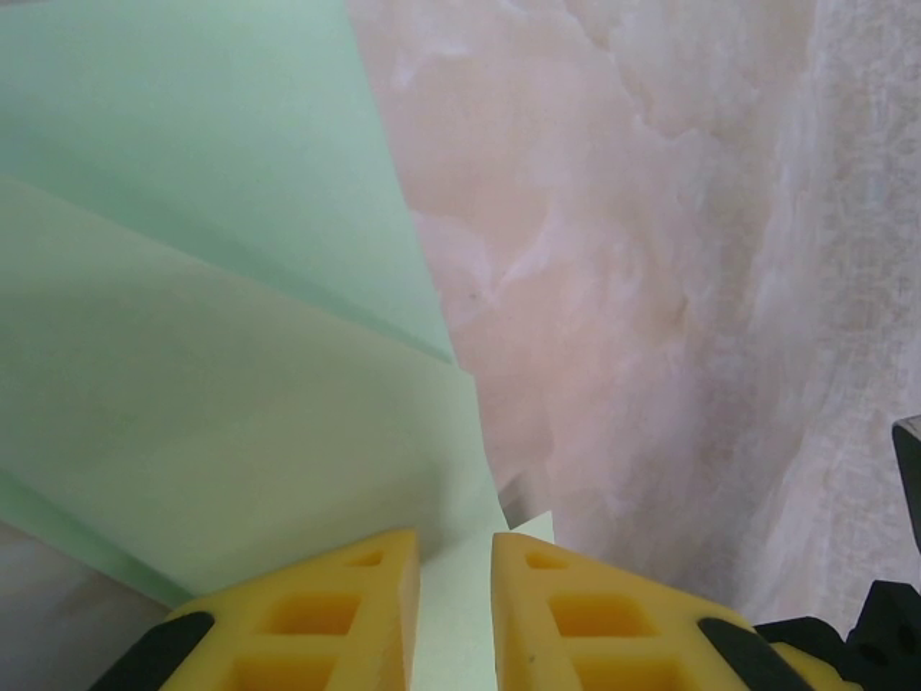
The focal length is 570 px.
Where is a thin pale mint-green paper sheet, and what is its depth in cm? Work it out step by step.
Pixel: (216, 425)
Opposite edges: (158, 573), (276, 293)
Apparent size = √((276 - 158)² + (573 - 293)²) = 304 px
True size ≈ 3.9 cm
Depth = focal length · true size / apparent size = 570 · 3.9 / 304 = 7.3 cm
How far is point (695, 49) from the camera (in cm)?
14.8
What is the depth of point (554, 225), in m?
0.116
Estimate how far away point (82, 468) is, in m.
0.064
